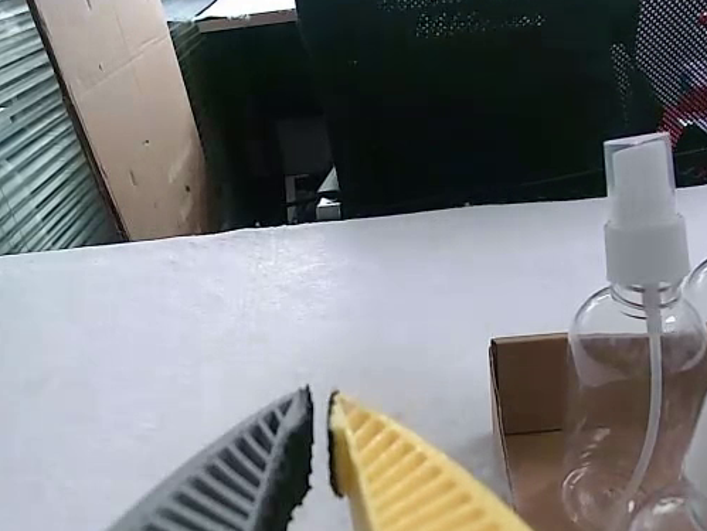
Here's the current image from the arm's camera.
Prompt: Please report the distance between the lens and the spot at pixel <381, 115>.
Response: 62.9 cm

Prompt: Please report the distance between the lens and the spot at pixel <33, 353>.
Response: 40.5 cm

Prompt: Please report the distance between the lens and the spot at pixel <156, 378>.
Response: 37.4 cm

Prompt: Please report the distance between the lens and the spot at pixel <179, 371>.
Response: 37.7 cm

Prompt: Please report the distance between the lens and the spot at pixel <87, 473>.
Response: 31.8 cm

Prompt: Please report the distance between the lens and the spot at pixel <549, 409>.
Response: 29.0 cm

